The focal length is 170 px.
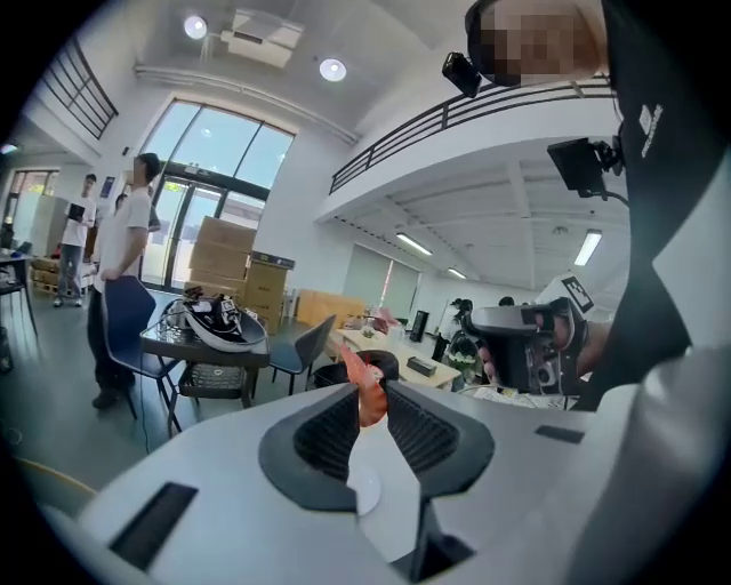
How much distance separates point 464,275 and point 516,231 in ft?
9.387

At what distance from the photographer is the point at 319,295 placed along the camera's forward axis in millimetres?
4045

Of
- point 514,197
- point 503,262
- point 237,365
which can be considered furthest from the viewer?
point 503,262

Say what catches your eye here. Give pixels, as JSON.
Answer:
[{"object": "shrimp", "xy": [367, 392]}]

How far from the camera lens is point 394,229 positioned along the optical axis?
383.5 centimetres

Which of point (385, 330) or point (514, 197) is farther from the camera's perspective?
point (385, 330)

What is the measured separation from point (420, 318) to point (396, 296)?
1.126 meters

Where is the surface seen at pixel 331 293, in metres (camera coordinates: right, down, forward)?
(-0.938, -0.078, 4.381)

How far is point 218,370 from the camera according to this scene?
858 mm

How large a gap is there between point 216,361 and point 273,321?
2.117m

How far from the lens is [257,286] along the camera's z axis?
2277mm

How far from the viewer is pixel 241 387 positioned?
75.1 centimetres

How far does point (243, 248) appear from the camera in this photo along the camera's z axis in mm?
2109

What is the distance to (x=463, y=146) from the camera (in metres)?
1.088

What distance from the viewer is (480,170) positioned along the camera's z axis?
4.702ft

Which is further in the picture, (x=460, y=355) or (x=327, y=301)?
(x=327, y=301)

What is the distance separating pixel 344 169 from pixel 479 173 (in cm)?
299.7

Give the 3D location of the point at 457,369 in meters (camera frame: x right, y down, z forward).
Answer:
(0.976, 0.806, 1.689)
